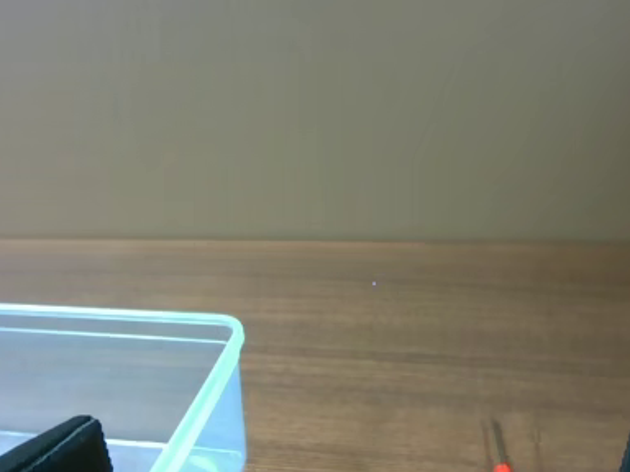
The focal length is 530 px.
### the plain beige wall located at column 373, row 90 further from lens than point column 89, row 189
nope

